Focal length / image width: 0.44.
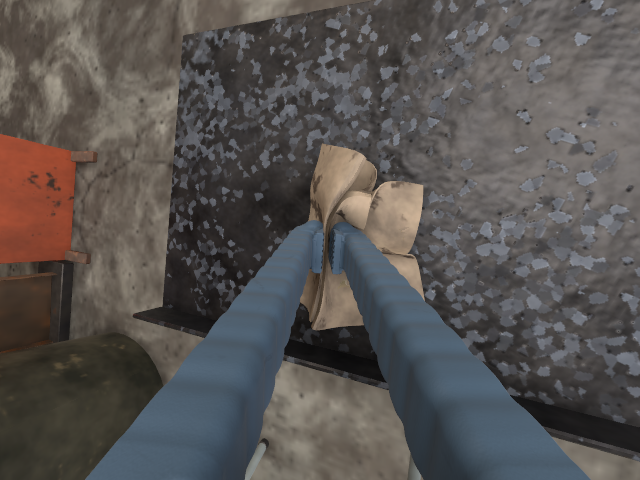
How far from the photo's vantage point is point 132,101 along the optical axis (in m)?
1.068

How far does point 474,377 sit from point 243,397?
2.53 inches

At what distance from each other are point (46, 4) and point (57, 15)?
0.327 feet

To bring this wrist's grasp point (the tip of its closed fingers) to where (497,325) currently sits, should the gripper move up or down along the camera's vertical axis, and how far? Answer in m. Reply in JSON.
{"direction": "down", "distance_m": 0.072}

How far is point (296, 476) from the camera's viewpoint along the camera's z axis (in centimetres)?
84.0

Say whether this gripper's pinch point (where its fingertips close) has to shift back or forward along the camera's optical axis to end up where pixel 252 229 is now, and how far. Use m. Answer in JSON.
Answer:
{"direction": "forward", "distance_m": 0.061}

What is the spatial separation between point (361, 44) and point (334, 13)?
51 millimetres

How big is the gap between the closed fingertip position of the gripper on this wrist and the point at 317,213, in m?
0.039

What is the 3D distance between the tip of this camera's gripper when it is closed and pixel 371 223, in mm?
51

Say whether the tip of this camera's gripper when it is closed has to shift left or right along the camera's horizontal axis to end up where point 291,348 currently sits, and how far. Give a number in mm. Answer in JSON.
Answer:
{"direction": "left", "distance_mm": 38}

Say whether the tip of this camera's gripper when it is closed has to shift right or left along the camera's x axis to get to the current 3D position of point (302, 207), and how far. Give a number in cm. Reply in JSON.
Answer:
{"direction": "left", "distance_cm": 2.8}

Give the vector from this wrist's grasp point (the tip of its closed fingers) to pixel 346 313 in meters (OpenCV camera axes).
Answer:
(0.021, 0.073, 0.015)

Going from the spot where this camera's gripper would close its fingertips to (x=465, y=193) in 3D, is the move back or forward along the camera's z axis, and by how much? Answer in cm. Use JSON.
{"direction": "back", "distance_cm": 2.4}

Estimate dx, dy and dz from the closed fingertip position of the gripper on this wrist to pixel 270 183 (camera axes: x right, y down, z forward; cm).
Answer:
(-6.7, -7.3, 5.2)

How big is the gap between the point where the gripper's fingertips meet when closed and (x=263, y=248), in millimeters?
94

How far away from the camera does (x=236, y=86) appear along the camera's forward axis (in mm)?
372

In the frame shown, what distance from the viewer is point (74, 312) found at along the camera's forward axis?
119.1 cm

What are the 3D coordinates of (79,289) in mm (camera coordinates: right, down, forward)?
(-954, 196, 1180)

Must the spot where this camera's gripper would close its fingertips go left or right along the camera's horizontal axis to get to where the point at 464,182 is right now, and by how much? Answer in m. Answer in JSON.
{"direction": "right", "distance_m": 0.128}

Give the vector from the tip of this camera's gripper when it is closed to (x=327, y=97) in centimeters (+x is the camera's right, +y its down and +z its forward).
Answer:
(0.1, -16.3, 2.5)
